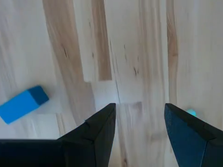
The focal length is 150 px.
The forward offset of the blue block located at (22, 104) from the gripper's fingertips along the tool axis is 9.0 cm.
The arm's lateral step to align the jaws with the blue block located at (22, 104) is 16.1 cm to the left.
